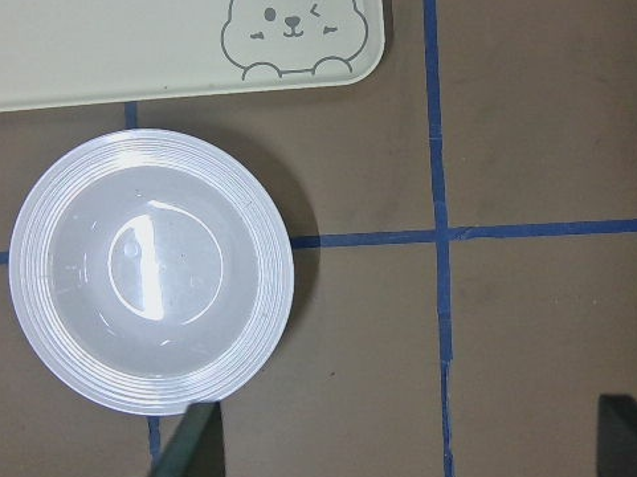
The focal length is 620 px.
Along where the gripper points, the separation between its tips and the plate at (x=152, y=256) is 34.0 cm.
Relative to my fingers, the plate at (x=152, y=256) is on my left.
